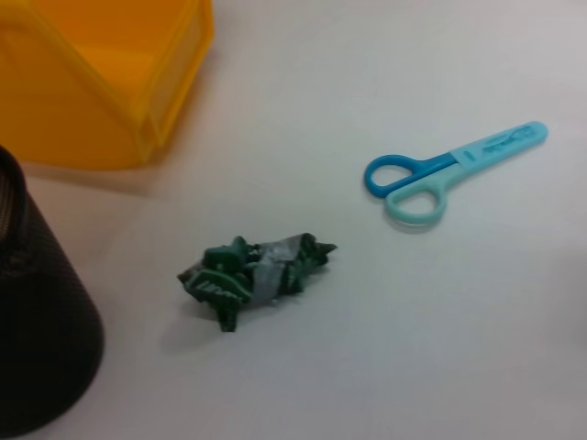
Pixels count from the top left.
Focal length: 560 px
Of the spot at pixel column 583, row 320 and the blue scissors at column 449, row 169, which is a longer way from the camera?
The blue scissors at column 449, row 169
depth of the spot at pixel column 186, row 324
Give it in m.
0.276 meters
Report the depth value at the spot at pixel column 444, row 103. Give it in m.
0.376 meters
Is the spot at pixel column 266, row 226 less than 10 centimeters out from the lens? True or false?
False
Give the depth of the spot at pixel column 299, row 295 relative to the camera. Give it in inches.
11.2 inches
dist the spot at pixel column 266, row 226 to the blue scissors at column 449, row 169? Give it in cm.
11.3 centimeters
